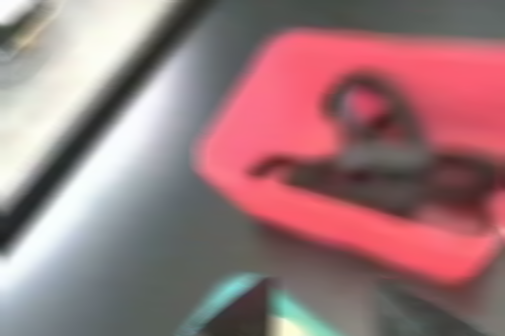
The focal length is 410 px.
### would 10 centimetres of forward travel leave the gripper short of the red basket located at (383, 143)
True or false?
true

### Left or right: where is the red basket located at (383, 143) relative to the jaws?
Right, no doubt.

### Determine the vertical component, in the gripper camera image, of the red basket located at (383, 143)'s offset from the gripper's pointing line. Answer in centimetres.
The red basket located at (383, 143) is 1.3 centimetres up.

